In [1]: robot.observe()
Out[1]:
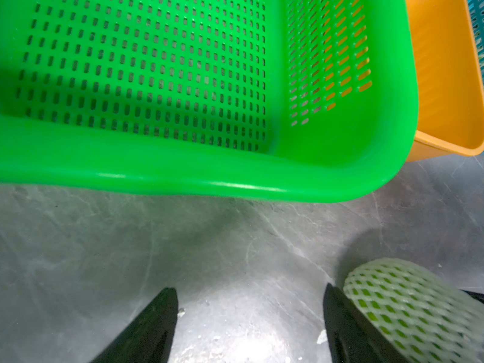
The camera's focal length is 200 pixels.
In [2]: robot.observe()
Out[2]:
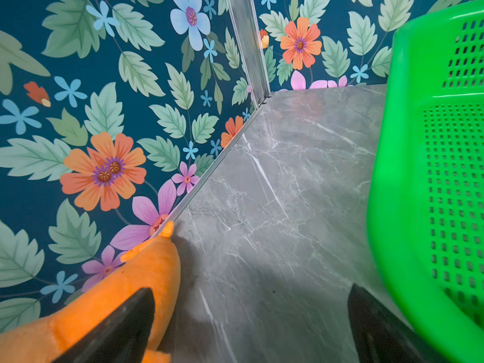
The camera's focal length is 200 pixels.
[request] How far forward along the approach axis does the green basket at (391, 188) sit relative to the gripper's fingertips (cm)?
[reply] Close to 2.9 cm.
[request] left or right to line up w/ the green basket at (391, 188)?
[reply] Confirmed: right.
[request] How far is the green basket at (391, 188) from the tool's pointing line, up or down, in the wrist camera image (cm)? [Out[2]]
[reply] Go 3.9 cm up.
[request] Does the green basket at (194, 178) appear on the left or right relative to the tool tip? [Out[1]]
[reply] Left!
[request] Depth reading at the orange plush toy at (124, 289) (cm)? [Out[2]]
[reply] Approximately 15.3 cm.
